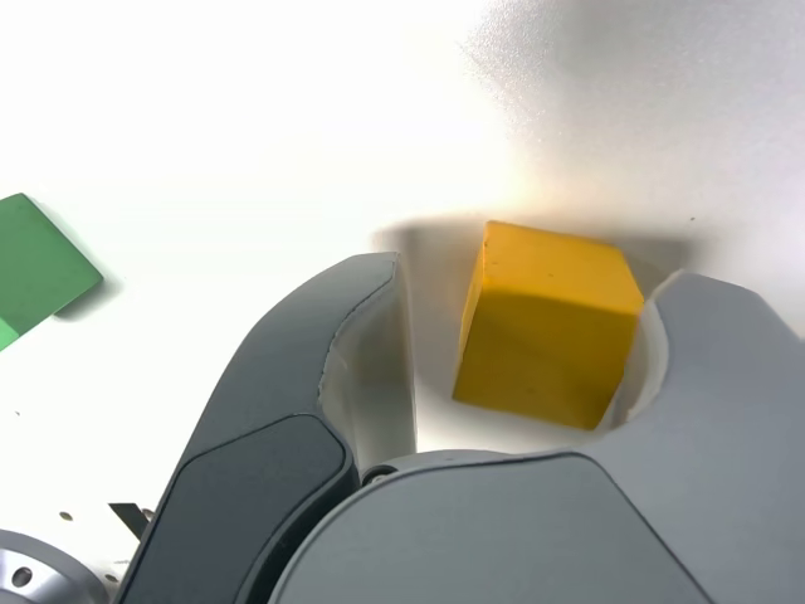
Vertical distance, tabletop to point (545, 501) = 10.4 cm
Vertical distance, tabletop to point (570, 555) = 11.0 cm
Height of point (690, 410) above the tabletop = 8.7 cm
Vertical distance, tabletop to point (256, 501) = 10.5 cm
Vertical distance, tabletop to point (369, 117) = 0.0 cm
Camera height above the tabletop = 14.2 cm
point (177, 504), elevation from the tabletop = 10.7 cm
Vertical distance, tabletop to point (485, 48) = 0.0 cm
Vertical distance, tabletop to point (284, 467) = 9.9 cm
